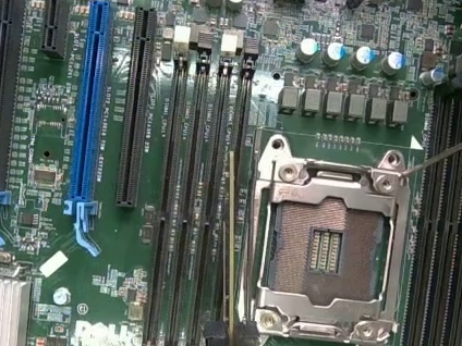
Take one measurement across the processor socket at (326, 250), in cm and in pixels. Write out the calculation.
Real span ≈ 8.3 cm
Opposite edges: (317, 339), (335, 163)
Apparent span = √((335 − 317)² + (339 − 163)²) = 177 px
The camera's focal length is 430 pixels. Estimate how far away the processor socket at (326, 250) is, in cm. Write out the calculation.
Depth = focal length × real span / apparent span = 430 × 8.3 / 177 = 20.2 cm
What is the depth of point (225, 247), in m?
0.201
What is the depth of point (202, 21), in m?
0.201
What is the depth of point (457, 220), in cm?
20.5
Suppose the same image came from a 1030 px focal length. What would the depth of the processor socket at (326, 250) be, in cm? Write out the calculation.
Depth = focal length × real span / apparent span = 1030 × 8.3 / 177 = 48.3 cm
